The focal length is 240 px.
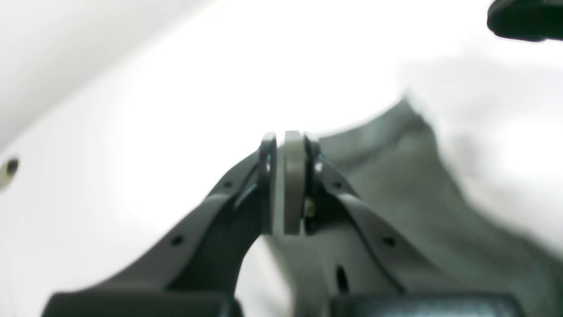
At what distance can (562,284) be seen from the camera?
155mm

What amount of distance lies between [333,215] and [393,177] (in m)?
0.168

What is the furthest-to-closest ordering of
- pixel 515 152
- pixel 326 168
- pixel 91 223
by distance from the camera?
pixel 91 223, pixel 515 152, pixel 326 168

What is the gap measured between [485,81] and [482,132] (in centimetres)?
5.9

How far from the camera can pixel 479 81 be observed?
0.236 m

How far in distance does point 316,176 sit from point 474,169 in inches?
7.58

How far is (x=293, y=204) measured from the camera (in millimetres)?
93

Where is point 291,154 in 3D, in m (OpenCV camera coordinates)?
(0.004, -0.001, 0.095)

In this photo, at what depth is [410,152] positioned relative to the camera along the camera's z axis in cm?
22.6

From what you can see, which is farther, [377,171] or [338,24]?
[338,24]

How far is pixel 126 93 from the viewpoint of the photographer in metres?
0.417

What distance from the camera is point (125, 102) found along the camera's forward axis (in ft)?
1.328

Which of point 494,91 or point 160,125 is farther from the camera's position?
point 160,125

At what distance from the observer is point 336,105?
0.278m

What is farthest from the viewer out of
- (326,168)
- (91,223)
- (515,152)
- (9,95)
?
(9,95)

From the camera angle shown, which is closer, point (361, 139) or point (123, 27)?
point (361, 139)

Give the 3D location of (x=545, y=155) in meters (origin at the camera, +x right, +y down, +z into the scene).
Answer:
(0.217, -0.002, 0.190)

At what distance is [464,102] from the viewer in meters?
0.231

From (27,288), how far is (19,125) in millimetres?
335

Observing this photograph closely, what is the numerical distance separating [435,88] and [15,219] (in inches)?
22.64

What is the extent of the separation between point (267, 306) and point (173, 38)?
47.4 cm

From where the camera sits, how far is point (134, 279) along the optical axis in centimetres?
4.9

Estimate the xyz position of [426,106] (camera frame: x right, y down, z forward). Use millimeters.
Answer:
(147, -52, 242)
